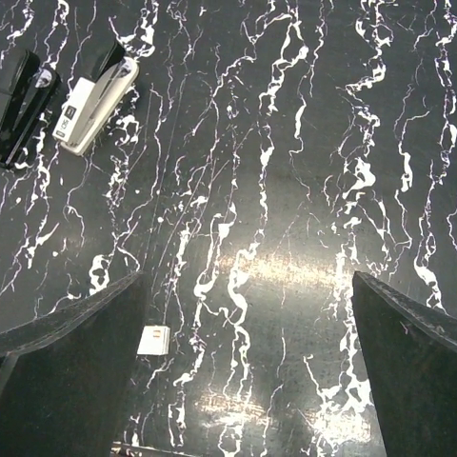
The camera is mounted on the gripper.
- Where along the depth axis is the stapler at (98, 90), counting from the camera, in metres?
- Roughly 0.468 m
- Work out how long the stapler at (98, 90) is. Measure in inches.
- Roughly 5.7 in
